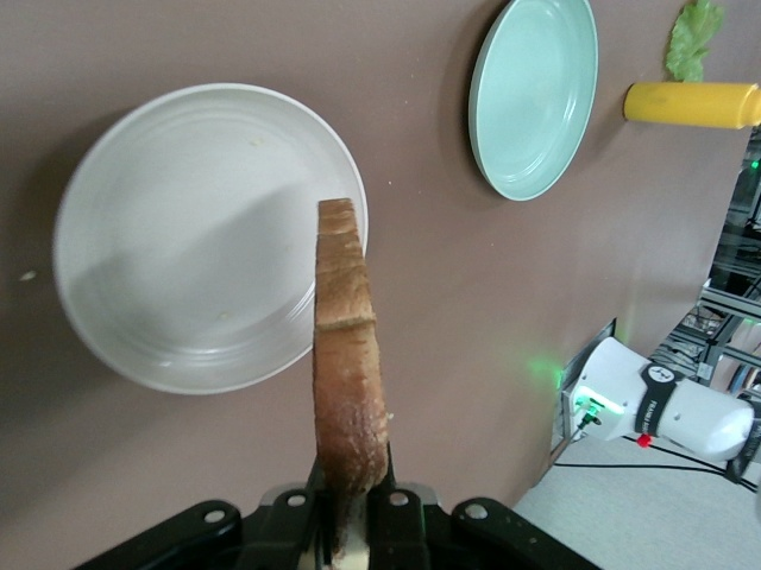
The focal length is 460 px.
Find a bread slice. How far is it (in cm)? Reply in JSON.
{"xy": [350, 404], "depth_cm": 11.3}
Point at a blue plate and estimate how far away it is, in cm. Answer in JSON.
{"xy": [535, 77], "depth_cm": 46.4}
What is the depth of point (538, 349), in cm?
70.3
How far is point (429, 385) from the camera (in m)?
0.54
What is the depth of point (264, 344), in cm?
35.2
